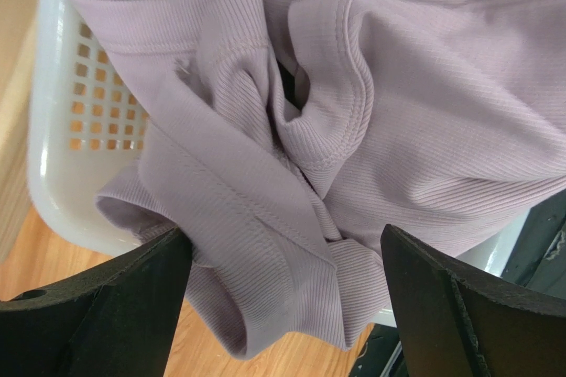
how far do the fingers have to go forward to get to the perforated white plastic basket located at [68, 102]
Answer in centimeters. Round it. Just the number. 7
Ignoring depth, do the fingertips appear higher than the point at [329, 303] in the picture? yes
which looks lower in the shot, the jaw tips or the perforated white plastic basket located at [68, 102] the jaw tips
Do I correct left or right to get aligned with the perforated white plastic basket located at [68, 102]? left
